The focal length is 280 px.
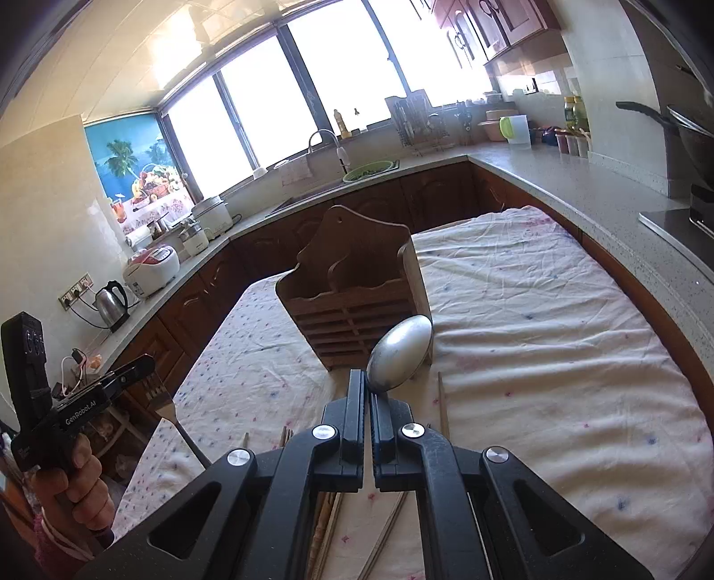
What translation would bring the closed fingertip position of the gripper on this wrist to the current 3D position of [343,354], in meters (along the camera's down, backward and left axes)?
(0.022, -0.201, 0.025)

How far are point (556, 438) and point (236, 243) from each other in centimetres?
171.5

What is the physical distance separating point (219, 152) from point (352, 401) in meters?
2.523

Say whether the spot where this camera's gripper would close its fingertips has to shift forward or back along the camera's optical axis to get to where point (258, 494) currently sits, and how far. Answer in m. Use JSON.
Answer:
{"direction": "back", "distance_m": 0.070}

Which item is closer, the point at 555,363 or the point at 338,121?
the point at 555,363

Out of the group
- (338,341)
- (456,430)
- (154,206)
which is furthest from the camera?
(154,206)

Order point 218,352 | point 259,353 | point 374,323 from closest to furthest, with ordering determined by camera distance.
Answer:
point 374,323 → point 259,353 → point 218,352

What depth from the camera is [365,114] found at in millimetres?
1570

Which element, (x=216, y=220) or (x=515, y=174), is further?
(x=216, y=220)

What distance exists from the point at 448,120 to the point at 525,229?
4.167 ft

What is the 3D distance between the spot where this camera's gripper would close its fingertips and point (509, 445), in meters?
0.164

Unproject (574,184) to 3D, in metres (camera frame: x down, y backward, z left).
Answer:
(-0.283, -0.447, -0.490)

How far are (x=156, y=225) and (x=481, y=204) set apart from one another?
2.054 m

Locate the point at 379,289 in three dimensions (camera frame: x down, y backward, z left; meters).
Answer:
(-0.016, -0.259, -0.016)

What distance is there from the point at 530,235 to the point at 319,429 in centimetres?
52.0

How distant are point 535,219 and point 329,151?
61.14 inches

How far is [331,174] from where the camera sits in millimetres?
1714

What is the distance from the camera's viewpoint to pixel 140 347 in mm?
844

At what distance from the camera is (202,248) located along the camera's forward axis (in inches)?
59.45

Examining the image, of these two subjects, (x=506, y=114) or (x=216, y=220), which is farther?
(x=216, y=220)

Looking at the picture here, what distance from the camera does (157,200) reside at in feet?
5.303

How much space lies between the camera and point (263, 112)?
1655 mm

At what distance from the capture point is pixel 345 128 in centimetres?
154.5

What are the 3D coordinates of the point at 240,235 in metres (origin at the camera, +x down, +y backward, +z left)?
(-0.421, -1.488, 0.726)

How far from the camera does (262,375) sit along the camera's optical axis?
0.391 m

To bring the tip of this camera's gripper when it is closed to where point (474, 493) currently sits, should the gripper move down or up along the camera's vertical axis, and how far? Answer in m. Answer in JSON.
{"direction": "down", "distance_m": 0.018}

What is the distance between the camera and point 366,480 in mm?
215
